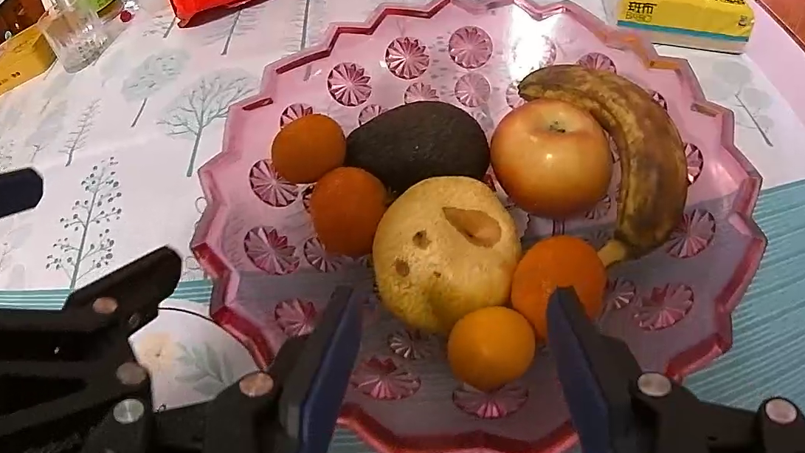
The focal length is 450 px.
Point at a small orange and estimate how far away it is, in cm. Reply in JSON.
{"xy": [490, 342], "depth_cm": 15.9}
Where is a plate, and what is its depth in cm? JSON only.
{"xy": [461, 52], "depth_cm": 29.6}
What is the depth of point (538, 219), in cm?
25.6
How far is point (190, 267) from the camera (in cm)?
24.8
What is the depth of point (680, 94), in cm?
23.4
